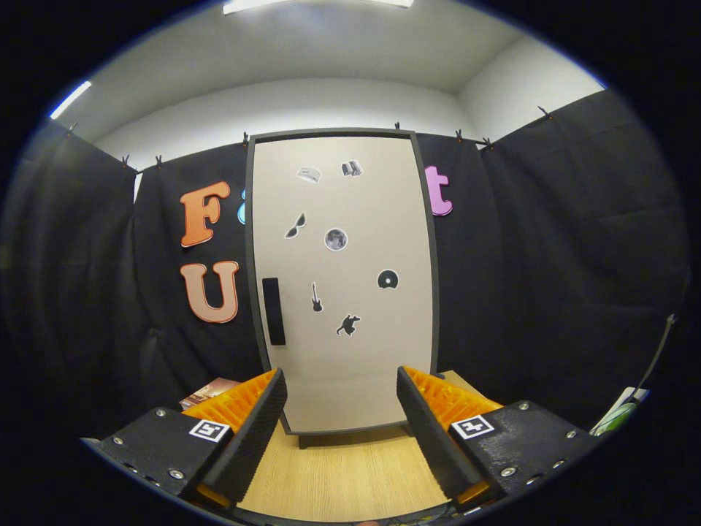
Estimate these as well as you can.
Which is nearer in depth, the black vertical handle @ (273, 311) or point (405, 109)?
The black vertical handle @ (273, 311) is in front.
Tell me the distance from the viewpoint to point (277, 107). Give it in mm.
It's 1102 mm away.
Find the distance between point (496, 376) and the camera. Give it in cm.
Maybe 100.0 cm.
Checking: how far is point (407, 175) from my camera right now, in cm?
About 42.7 cm.
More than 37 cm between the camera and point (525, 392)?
Yes
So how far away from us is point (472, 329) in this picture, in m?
Close to 0.998 m.
